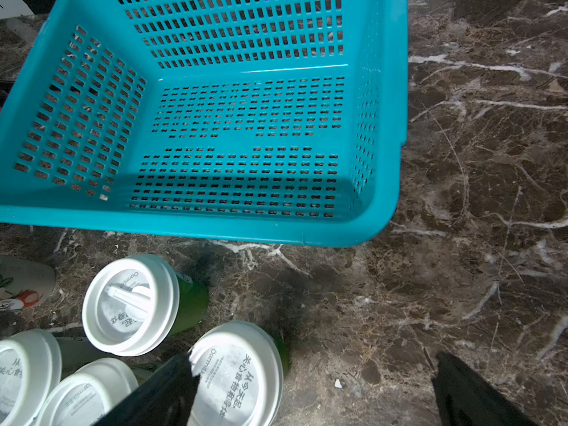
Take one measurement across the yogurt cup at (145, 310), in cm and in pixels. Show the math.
Physical size: about 6.8 cm
Opposite edges: (117, 260), (162, 339)
Size in pixels = sqrt((162 - 117)^2 + (339 - 260)^2) = 91 px
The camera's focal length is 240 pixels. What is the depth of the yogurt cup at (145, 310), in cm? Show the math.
Distance = focal length * physical size / size in pixels = 240 * 6.8 / 91 = 17.9 cm
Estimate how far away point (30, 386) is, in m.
0.179
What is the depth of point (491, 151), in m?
0.242
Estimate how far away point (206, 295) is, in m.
0.252
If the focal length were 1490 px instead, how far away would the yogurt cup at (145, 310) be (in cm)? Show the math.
Distance = focal length * physical size / size in pixels = 1490 * 6.8 / 91 = 111.3 cm
